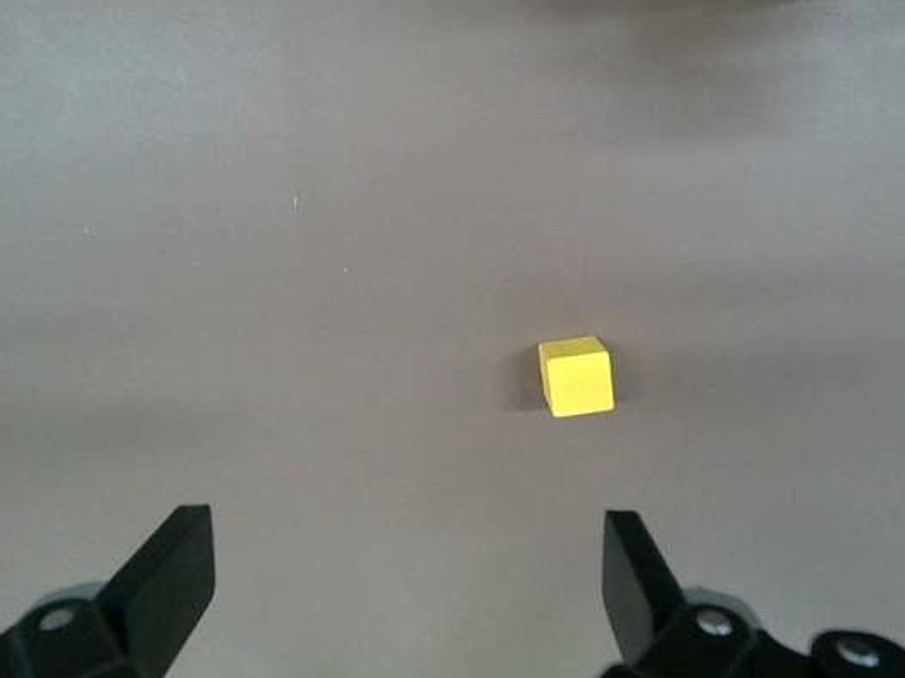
1. gripper to the block: go left or go right?
right
2. Ignoring left-right and up-down, how far ahead of the fingers along the gripper's axis is the block?
approx. 355 mm
